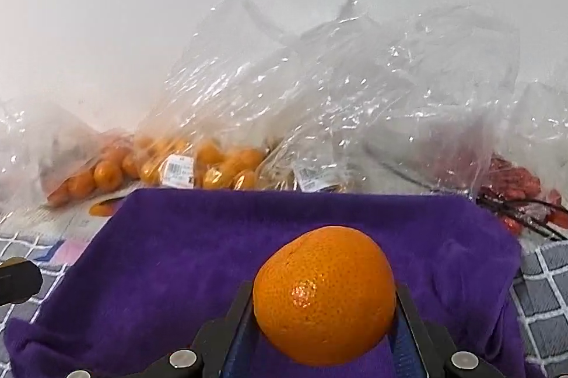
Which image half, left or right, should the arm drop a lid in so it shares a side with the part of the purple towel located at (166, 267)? left
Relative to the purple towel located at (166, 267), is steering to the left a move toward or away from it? toward
